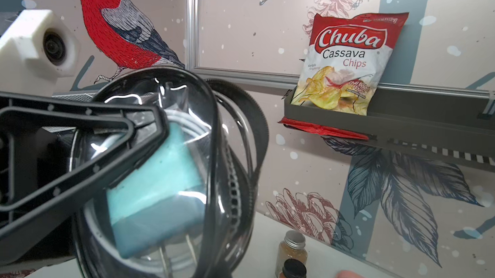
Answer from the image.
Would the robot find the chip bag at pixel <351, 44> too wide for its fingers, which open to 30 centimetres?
no

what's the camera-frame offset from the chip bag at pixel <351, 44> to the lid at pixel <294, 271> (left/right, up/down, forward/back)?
left: 13.5 centimetres / down: 42.0 centimetres / back: 4.6 centimetres

